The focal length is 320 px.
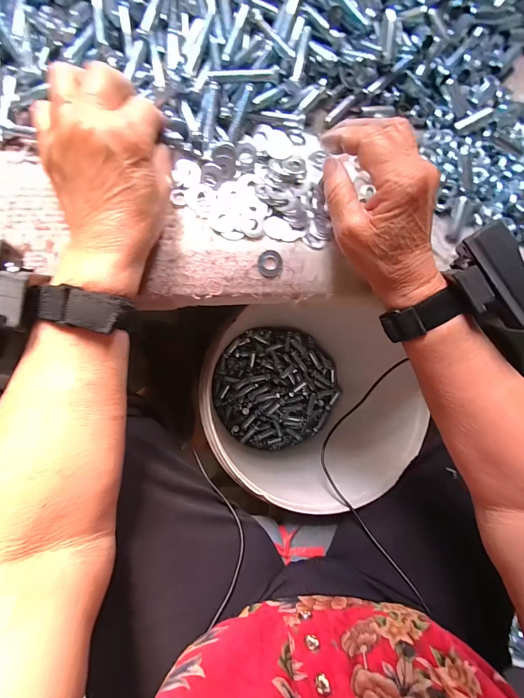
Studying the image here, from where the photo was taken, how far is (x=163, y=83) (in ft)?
0.90

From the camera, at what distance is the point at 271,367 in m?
0.67

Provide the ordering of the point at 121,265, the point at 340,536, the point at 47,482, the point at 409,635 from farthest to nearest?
the point at 340,536 → the point at 409,635 → the point at 121,265 → the point at 47,482

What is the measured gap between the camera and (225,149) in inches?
10.64

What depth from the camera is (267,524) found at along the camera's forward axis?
44.9 cm

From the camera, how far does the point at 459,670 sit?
21.5 cm

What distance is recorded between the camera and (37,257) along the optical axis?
235 millimetres

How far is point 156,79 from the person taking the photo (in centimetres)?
27.0

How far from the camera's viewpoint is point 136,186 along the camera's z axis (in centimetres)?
20.4

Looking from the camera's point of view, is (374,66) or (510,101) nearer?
(374,66)

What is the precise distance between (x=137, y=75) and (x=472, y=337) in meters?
0.33

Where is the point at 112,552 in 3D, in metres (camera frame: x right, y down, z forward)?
(-0.104, 0.141, 0.222)

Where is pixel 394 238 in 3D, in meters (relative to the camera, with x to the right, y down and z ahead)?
(0.086, -0.071, 0.207)

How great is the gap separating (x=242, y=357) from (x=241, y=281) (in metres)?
0.41

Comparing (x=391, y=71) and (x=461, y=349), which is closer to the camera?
(x=461, y=349)

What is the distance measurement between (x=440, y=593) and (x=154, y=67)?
594 mm

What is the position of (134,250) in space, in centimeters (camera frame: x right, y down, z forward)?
(-8.4, -6.5, 21.3)

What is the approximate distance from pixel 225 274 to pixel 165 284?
0.159 feet

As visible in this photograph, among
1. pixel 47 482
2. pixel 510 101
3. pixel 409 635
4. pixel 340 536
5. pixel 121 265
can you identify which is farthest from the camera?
pixel 340 536

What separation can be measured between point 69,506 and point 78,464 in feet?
0.08

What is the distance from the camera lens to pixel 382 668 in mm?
226

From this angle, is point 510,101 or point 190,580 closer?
point 190,580

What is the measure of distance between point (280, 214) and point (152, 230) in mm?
113
